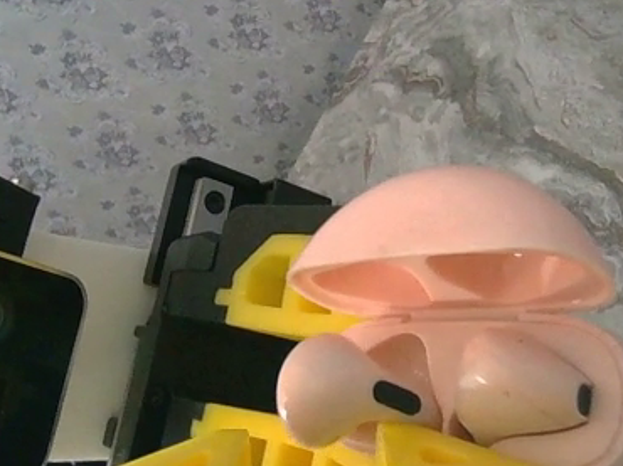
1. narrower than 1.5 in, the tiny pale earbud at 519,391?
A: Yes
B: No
A
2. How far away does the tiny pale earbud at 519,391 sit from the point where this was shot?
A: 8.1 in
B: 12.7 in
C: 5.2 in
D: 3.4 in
D
